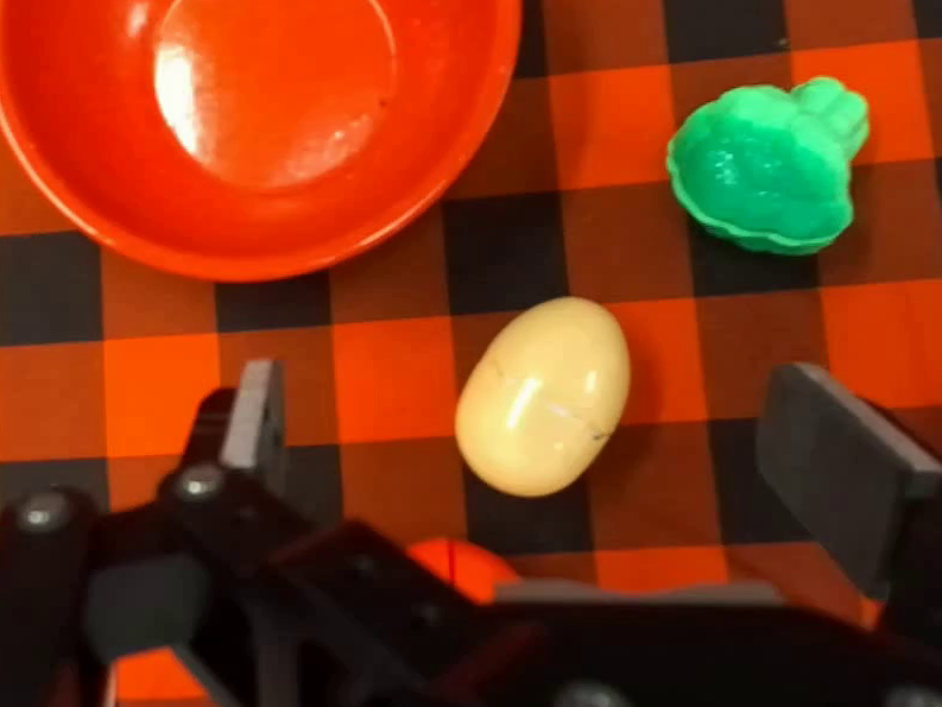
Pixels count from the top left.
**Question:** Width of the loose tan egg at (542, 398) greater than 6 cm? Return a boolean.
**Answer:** false

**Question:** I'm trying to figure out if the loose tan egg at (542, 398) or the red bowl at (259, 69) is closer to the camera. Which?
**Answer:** loose tan egg

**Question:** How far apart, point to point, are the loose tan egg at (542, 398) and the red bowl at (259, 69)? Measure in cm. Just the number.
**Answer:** 15.2

